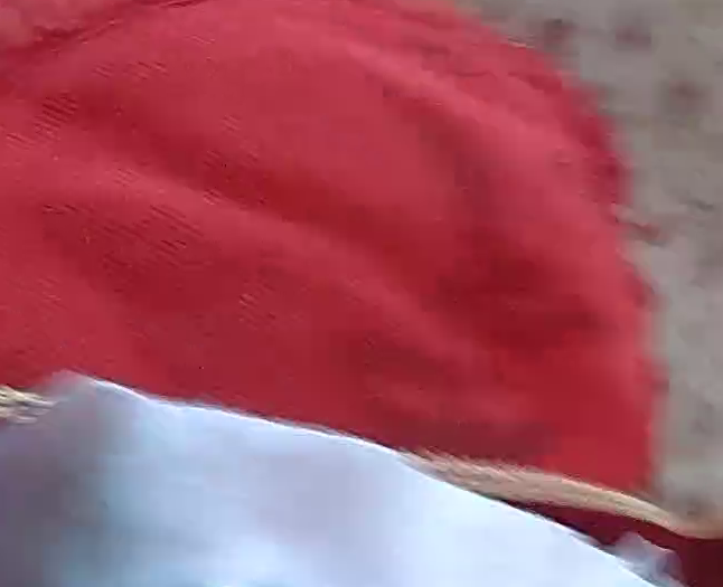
Query: distance camera the point at (350, 319)
1: 7.4 inches
2: 14.7 inches
Result: 1
Query: distance camera the point at (159, 343)
1: 11.3 inches
2: 6.3 inches
Result: 2
Query: distance camera the point at (477, 168)
1: 6.0 inches
2: 8.5 inches
Result: 2
Query: distance camera the point at (179, 198)
1: 9.6 inches
2: 13.9 inches
3: 20.1 inches
4: 6.7 inches
Result: 4
Query: distance camera the point at (595, 94)
1: 9.8 inches
2: 22.0 inches
3: 14.7 inches
Result: 3
Query: distance camera the point at (178, 43)
1: 7.1 inches
2: 3.8 inches
3: 13.2 inches
Result: 1
